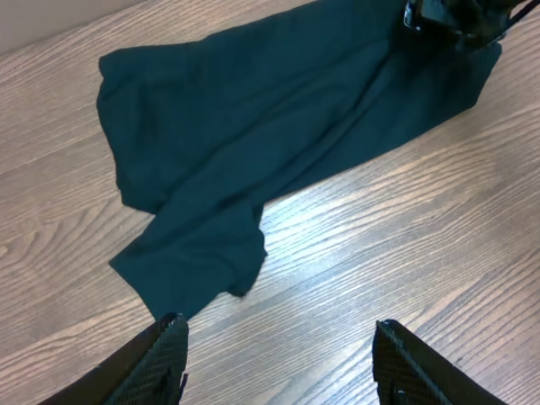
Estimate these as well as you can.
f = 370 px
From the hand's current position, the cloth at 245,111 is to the left.
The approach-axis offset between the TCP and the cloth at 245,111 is 41.1 cm.
